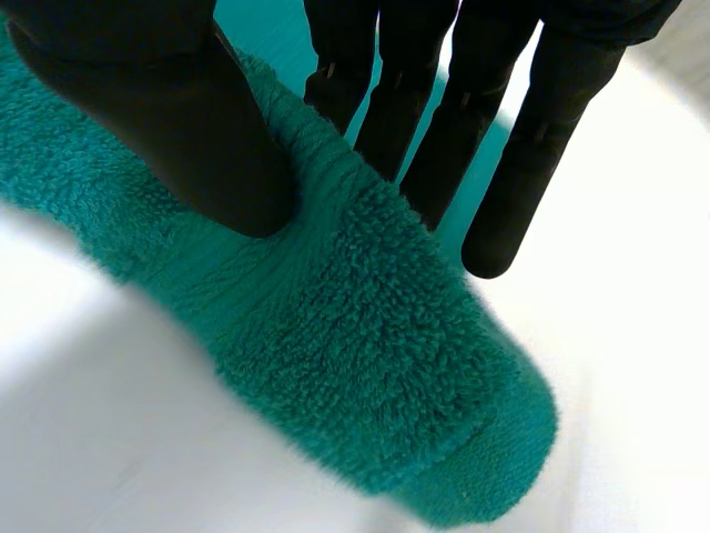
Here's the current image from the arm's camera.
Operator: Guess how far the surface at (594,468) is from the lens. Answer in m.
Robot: 0.177
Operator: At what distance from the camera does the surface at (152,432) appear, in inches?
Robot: 4.7
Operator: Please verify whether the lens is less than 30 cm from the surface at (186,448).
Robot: yes
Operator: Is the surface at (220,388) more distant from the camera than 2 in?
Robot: yes
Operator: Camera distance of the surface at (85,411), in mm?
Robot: 116
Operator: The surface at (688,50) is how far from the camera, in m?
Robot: 0.479
